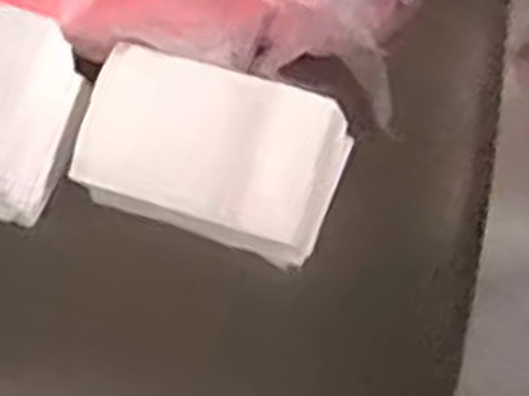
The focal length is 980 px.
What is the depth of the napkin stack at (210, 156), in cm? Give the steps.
Opposite edges: (87, 105), (335, 193)
True size: about 15.9 cm
Size in the image = sqrt((335 - 87)^2 + (193 - 105)^2) = 263 px
Distance from the camera = focal length * true size / size in the image = 980 * 15.9 / 263 = 59.2 cm
